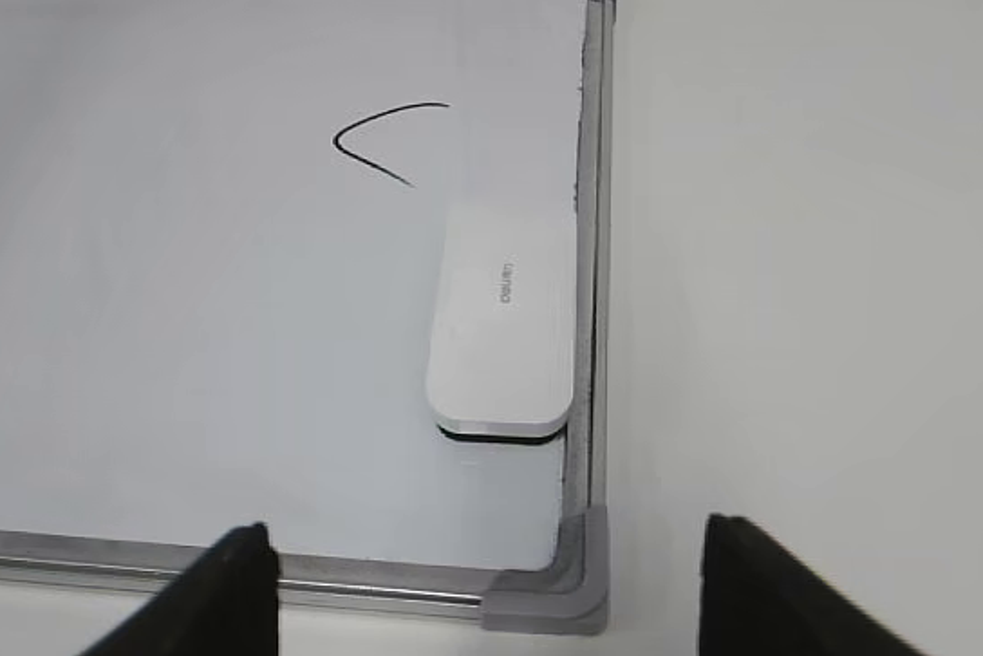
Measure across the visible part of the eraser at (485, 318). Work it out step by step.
True size ≈ 6.1 cm
Edges: (434, 317), (573, 321)
Apparent size = √((573 − 434)² + (321 − 317)²) = 139 px
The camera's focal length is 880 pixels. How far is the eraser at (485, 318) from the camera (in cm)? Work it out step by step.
Distance from the camera = focal length × true size / apparent size = 880 × 6.1 / 139 = 38.6 cm
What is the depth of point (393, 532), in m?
0.356
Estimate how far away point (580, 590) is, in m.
0.333
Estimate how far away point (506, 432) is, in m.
0.365
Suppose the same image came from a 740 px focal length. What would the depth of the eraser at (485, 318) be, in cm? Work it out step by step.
Distance from the camera = focal length × true size / apparent size = 740 × 6.1 / 139 = 32.5 cm
